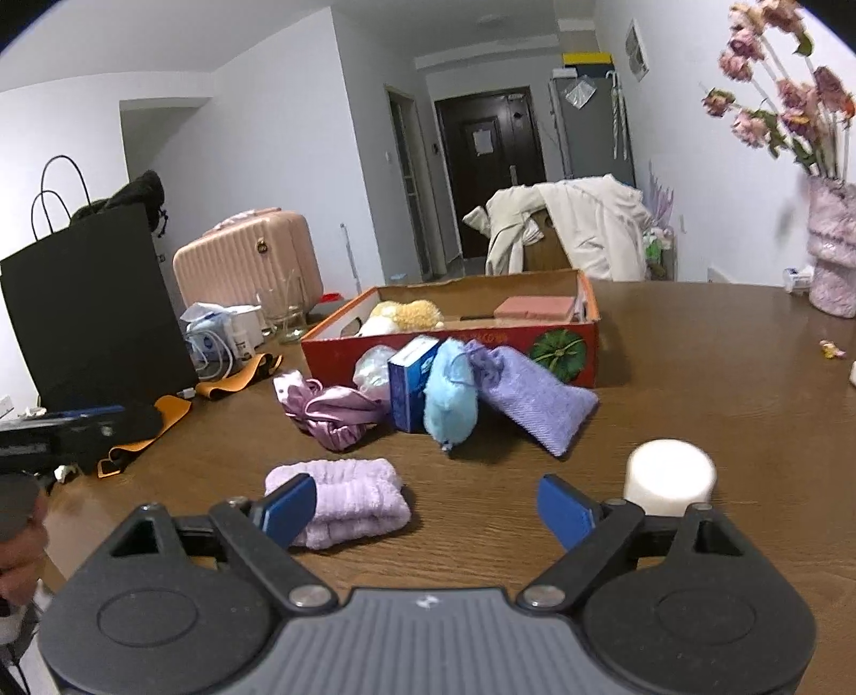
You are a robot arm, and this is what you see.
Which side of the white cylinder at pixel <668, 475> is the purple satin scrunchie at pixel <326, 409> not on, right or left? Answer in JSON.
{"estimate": "right"}

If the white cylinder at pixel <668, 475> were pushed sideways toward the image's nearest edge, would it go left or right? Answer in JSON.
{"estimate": "right"}

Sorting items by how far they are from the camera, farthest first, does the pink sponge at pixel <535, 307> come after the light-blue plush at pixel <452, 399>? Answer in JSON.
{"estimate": "no"}

